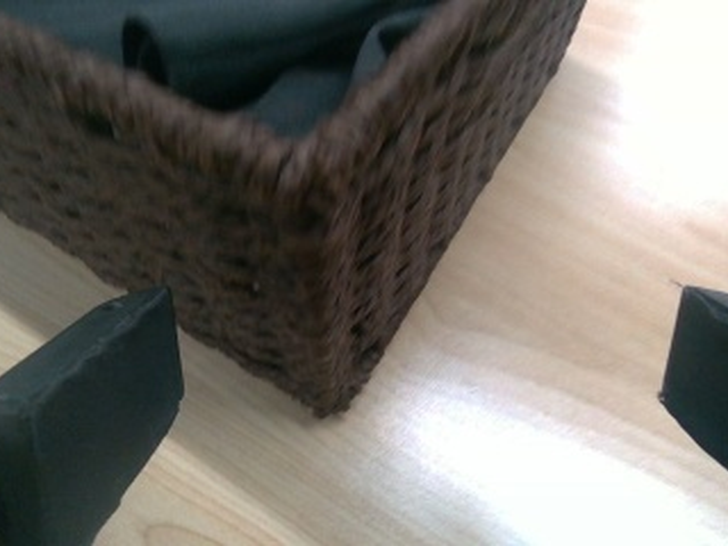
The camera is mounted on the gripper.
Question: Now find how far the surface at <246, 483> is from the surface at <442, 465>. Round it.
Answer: 7 cm

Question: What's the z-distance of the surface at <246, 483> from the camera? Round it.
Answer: 17 cm

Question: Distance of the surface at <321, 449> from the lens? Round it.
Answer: 18 cm

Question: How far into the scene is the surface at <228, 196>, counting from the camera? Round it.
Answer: 9 cm

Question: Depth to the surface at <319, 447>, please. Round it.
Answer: 18 cm

